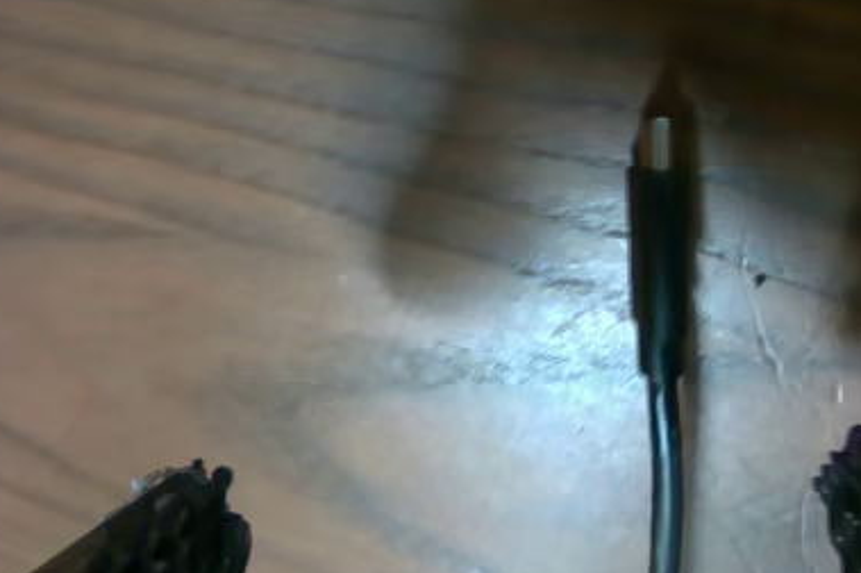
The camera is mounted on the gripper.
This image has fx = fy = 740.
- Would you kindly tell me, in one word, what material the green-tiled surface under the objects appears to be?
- Wood
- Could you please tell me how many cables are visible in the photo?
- There is one cable visible.
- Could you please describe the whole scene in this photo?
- A dark cable with a slim connector at its end lies on a wooden surface with visible grain. A bright patch of light reflects off the wood near the middle, and a shadow falls across the upper part. Dark, rough-textured gripper tips show at the lower left and right edges.
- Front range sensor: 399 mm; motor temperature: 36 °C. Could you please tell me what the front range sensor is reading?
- The front range sensor is reading 399 mm.
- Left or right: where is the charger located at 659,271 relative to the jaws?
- I'm going with right.
